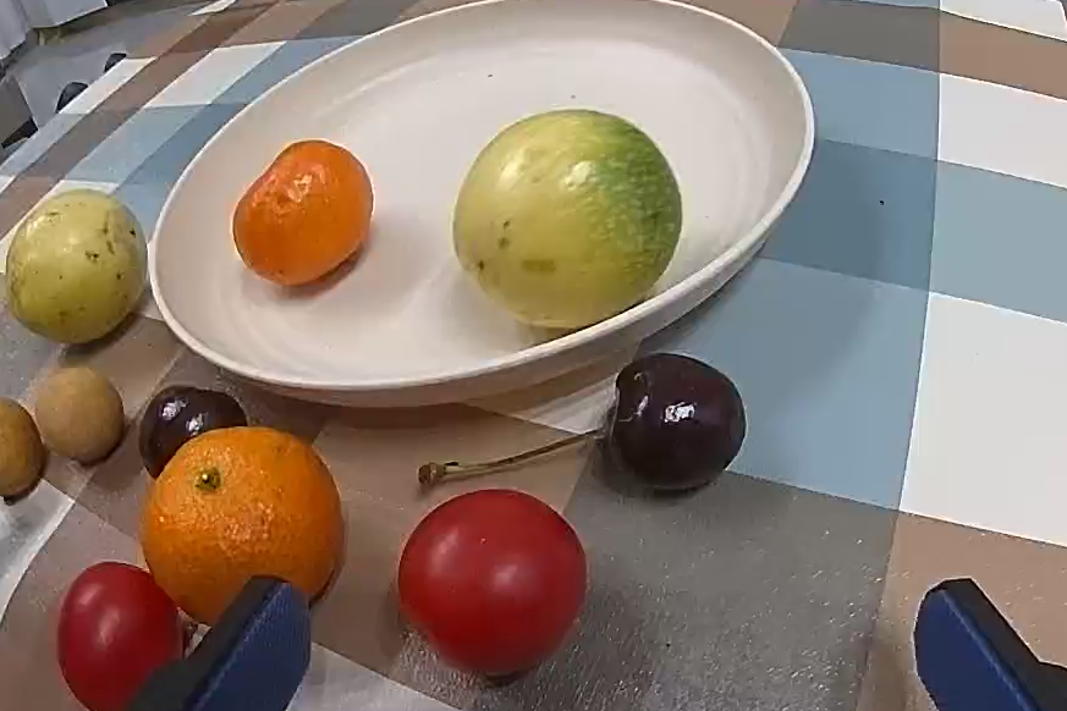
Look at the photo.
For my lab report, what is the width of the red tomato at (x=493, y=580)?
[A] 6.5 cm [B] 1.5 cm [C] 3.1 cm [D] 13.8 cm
[C] 3.1 cm
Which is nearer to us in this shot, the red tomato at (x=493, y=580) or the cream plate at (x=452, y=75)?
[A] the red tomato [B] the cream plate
[A] the red tomato
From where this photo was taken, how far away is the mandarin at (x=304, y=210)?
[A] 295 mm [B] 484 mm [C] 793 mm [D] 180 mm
[D] 180 mm
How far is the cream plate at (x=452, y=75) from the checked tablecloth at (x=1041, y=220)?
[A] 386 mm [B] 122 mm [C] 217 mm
[C] 217 mm
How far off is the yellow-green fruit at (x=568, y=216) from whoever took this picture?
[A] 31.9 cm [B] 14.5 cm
[B] 14.5 cm
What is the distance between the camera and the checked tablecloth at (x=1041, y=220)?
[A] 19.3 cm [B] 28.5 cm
[A] 19.3 cm
